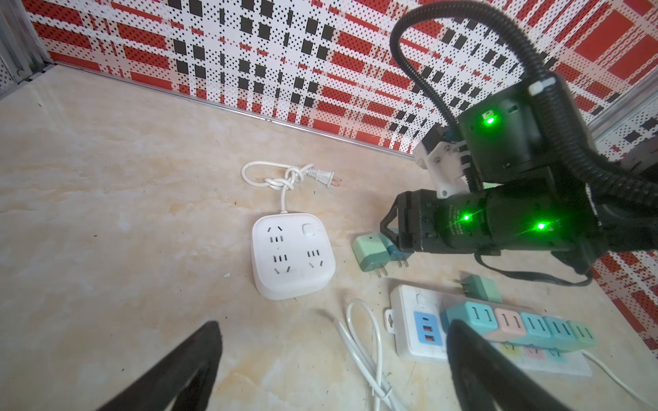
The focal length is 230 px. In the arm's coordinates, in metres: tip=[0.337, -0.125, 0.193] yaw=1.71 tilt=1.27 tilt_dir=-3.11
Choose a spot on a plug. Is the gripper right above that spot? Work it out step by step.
Plug: at (368, 249)
Going straight down, the gripper lands at: (268, 401)
Gap right in the picture ≈ 0.108 m
Gap up in the picture ≈ 0.161 m
Picture right, in the arm's axes = (cos(yaw), sin(yaw)) = (cos(1.71), sin(1.71)) = (-0.139, 0.990)
Picture up, in the arm's axes = (-sin(yaw), cos(yaw)) = (-0.990, -0.139)
Move = gap right × picture right + gap up × picture up = 0.108 × (-0.139, 0.990) + 0.161 × (-0.990, -0.139) = (-0.174, 0.085) m
Target = tip + move = (0.337, -0.125) + (-0.174, 0.085) = (0.163, -0.040) m
Distance to move = √((-0.174)² + 0.085²) = 0.194 m
Lined up (within 0.02 m)? 0.194 ≥ 0.02, so no
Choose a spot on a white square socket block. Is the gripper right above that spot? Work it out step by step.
White square socket block: at (293, 261)
Going straight down, the gripper lands at: (268, 401)
Gap right in the picture ≈ 0.003 m
Gap up in the picture ≈ 0.119 m
Picture right, in the arm's axes = (cos(yaw), sin(yaw)) = (cos(1.71), sin(1.71)) = (-0.139, 0.990)
Picture up, in the arm's axes = (-sin(yaw), cos(yaw)) = (-0.990, -0.139)
Move = gap right × picture right + gap up × picture up = 0.003 × (-0.139, 0.990) + 0.119 × (-0.990, -0.139) = (-0.118, -0.014) m
Target = tip + move = (0.337, -0.125) + (-0.118, -0.014) = (0.219, -0.139) m
Distance to move = √((-0.118)² + (-0.014)²) = 0.119 m
Lined up (within 0.02 m)? 0.119 ≥ 0.02, so no
